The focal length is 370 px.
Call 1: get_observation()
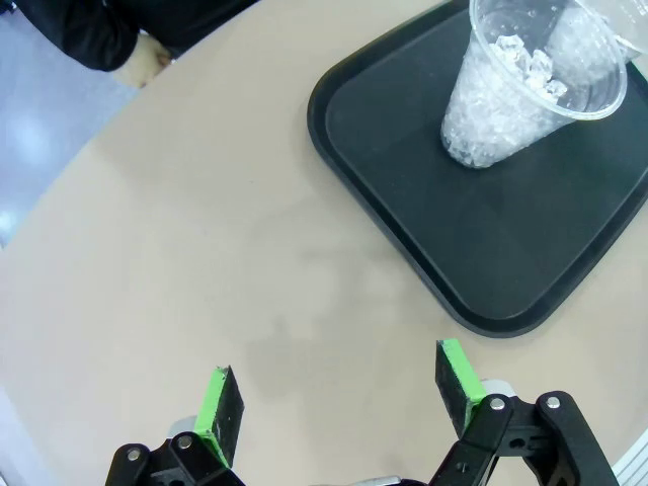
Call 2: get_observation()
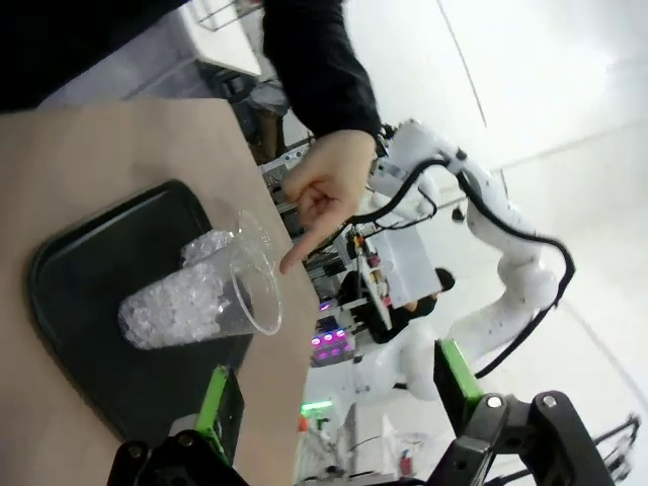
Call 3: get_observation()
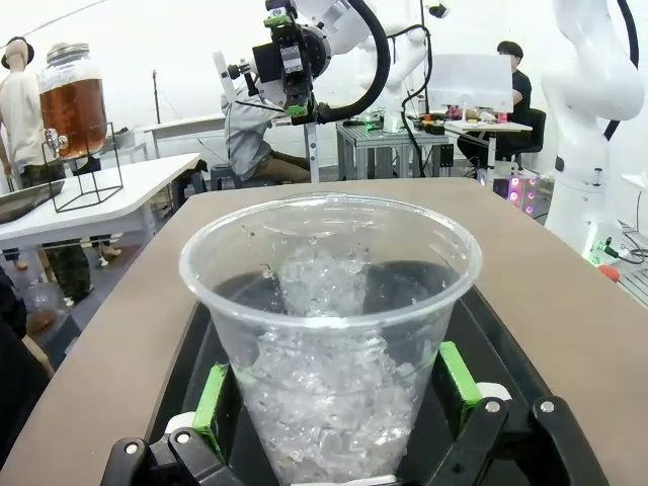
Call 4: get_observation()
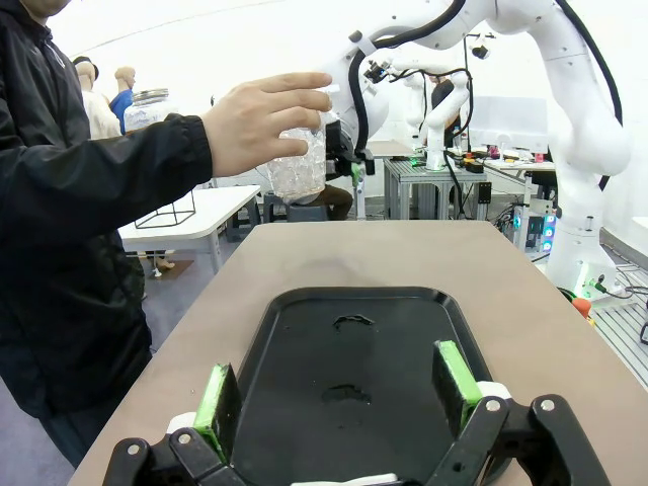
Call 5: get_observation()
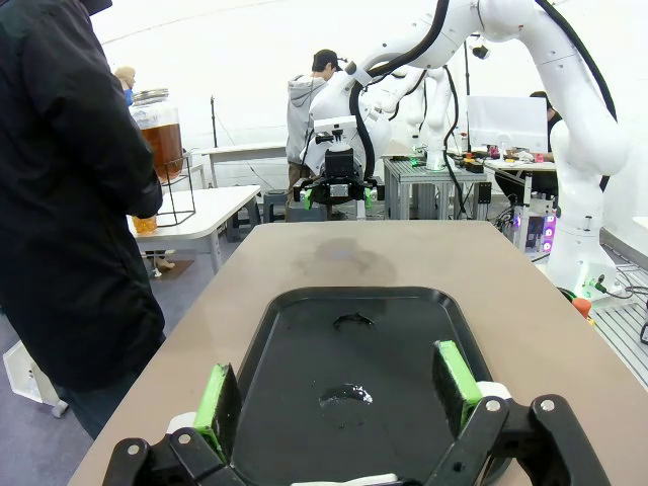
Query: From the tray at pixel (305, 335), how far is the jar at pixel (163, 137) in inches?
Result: Best guess: 27.6 inches.
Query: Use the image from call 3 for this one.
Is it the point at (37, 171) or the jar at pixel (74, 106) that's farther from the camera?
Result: It would be the point at (37, 171).
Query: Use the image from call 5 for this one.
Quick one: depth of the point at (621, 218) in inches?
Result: It's roughly 98.0 inches from the lens.
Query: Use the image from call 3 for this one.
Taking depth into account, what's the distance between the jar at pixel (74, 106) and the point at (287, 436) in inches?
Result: Just about 32.2 inches.
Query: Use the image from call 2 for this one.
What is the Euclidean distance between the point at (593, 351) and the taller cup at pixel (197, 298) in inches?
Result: Around 131.2 inches, point to point.
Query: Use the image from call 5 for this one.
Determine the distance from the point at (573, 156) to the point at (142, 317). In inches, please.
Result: That's roughly 33.7 inches.
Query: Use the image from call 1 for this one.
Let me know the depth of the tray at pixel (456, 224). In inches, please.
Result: I'd say 10.9 inches.
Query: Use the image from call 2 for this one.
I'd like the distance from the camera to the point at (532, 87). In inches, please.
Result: Maybe 134.2 inches.
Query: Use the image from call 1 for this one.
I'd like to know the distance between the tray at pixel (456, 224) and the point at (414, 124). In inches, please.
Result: Best guess: 3.5 inches.
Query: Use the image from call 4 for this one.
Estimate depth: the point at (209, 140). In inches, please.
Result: I'd say 12.6 inches.
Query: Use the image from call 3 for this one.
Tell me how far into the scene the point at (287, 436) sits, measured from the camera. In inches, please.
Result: 4.0 inches or so.
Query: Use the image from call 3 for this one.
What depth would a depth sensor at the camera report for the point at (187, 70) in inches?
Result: Approximately 132.3 inches.
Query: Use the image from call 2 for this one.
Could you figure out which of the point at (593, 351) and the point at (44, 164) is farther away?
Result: The point at (593, 351), it's more distant.
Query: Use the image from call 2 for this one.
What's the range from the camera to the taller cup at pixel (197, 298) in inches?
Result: Roughly 11.4 inches.
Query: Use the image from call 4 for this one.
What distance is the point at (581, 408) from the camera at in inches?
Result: It's about 11.3 inches away.
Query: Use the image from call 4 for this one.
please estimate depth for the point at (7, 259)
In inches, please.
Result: I'd estimate 13.4 inches.
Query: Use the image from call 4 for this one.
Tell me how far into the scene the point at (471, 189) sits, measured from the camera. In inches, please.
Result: Somewhere near 90.9 inches.
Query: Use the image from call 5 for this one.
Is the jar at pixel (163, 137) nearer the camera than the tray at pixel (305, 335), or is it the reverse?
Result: Looks like the tray.
